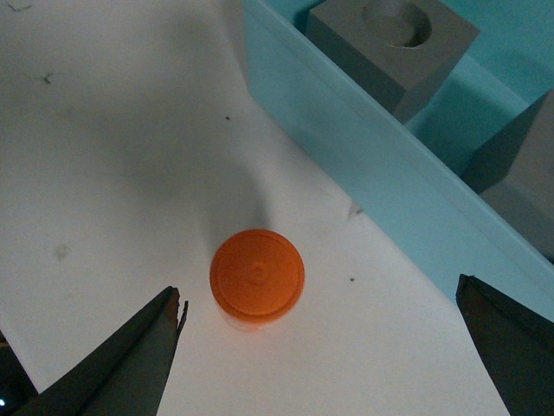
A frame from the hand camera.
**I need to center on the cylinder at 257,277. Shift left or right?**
left

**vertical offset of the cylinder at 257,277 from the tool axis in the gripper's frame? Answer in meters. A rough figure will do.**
0.04 m down

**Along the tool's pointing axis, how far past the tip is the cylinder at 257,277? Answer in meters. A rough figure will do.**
0.05 m

